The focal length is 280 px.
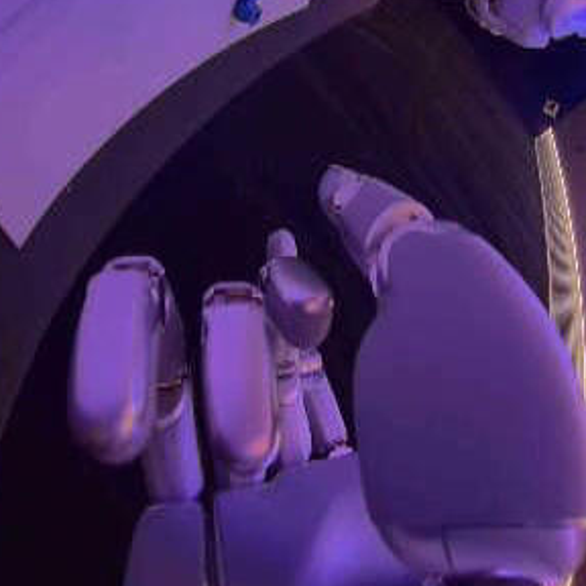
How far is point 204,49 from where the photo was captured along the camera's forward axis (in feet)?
0.697

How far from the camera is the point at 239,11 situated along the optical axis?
0.668 feet

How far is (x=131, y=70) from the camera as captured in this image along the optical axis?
15.8 centimetres

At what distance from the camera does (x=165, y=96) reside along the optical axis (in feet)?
0.727

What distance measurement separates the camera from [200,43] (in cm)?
20.3

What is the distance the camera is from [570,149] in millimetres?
1466

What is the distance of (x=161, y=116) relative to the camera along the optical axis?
235mm
